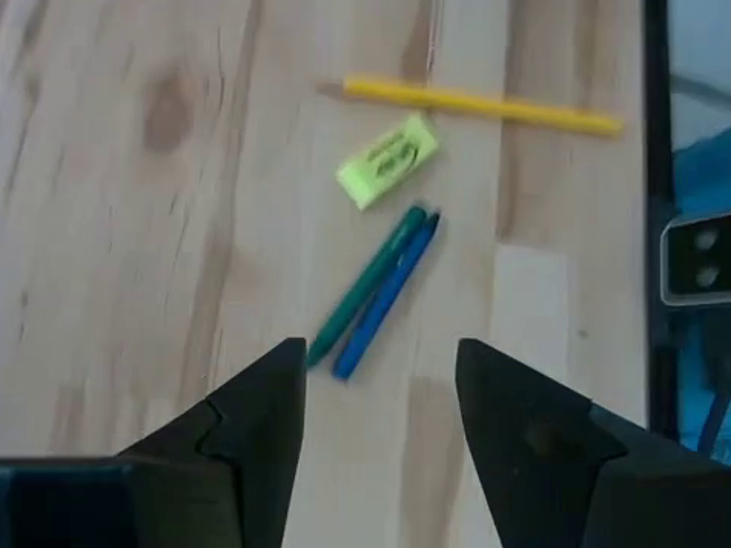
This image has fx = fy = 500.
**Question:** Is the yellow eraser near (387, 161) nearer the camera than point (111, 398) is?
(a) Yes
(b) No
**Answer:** b

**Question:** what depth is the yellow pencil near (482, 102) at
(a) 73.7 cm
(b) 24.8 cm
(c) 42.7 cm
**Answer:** b

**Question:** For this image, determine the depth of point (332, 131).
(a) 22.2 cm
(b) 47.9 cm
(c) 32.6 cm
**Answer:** a

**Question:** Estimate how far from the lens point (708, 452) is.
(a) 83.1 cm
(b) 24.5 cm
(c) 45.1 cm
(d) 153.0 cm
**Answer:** b

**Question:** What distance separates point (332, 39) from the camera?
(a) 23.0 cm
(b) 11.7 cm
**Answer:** a

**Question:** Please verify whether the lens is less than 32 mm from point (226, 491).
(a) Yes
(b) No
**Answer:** b

